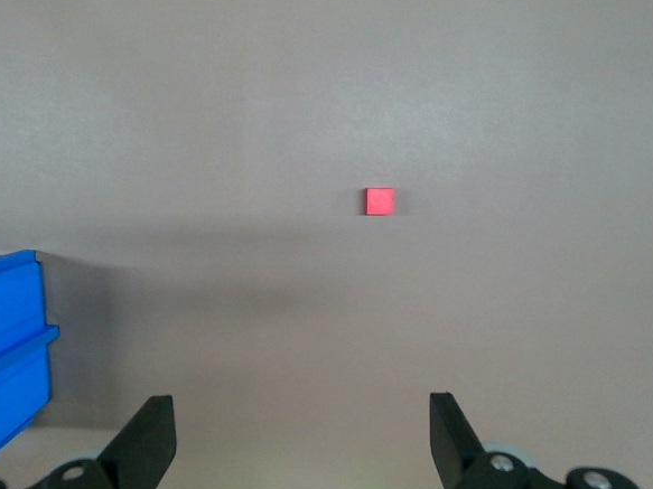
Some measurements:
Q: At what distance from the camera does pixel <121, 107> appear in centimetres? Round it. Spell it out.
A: Sixty centimetres.
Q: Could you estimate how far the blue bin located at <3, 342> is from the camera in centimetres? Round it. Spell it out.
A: Fifty-six centimetres.
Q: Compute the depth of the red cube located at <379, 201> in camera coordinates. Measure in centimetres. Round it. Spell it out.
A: Fifty-eight centimetres.
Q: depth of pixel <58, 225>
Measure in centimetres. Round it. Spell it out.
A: Sixty-three centimetres.
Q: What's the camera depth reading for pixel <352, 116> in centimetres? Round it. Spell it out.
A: Fifty-nine centimetres.
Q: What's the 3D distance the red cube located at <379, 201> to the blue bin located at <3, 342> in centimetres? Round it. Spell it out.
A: Fifty-two centimetres.
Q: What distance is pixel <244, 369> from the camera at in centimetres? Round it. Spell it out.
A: Sixty-six centimetres.
